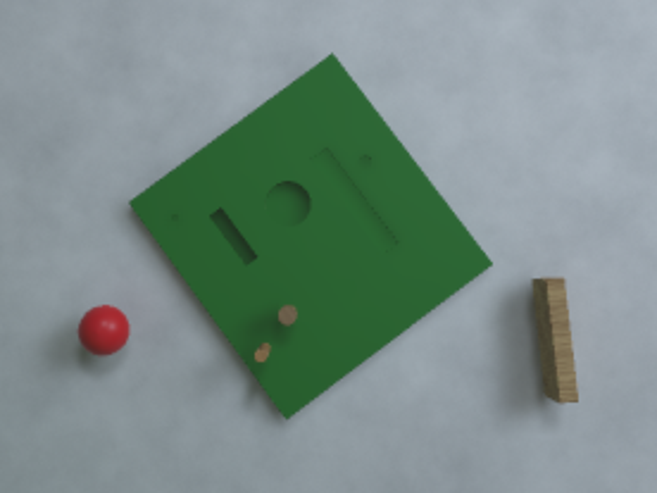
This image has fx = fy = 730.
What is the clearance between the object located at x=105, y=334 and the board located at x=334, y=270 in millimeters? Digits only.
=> 54
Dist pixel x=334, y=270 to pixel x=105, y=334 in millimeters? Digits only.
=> 185
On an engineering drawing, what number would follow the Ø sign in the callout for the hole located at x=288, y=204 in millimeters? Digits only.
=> 37
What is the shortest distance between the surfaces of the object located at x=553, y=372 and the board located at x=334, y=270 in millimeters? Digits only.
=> 36
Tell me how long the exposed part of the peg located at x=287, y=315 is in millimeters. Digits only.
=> 26
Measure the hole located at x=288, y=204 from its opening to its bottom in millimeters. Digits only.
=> 8
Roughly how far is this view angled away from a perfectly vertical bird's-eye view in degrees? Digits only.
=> 2
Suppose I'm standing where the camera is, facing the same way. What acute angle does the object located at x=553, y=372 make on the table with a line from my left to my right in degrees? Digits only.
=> 85
